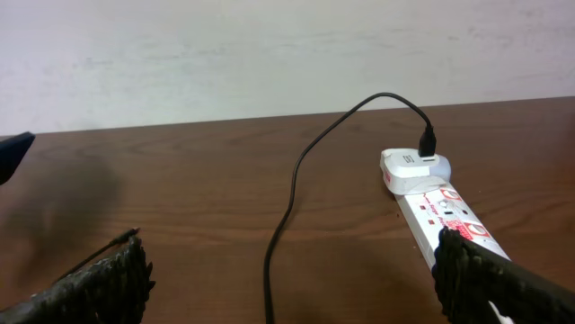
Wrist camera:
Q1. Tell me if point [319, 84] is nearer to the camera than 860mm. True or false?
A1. true

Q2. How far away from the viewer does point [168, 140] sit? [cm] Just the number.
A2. 57.6

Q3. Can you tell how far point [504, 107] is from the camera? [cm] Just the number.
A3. 55.4

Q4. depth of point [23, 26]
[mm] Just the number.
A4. 540

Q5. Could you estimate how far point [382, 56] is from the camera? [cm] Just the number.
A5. 56.2

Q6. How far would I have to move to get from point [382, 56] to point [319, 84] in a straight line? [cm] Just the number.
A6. 13.1

